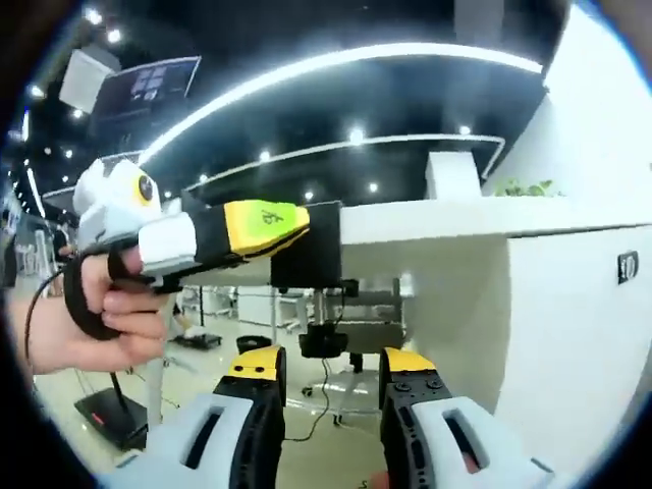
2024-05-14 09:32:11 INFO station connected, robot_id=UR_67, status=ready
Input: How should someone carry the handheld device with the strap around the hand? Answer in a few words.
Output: Hold the grip firmly, strap on.
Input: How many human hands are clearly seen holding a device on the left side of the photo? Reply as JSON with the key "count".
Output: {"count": 1}
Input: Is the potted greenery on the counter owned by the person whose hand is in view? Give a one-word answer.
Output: Unknown
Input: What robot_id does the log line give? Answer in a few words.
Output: UR_67
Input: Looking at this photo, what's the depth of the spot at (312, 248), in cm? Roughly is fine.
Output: Around 13 centimeters
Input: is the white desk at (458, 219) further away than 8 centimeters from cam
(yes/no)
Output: Yes
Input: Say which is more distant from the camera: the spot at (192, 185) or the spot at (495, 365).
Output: The spot at (192, 185)
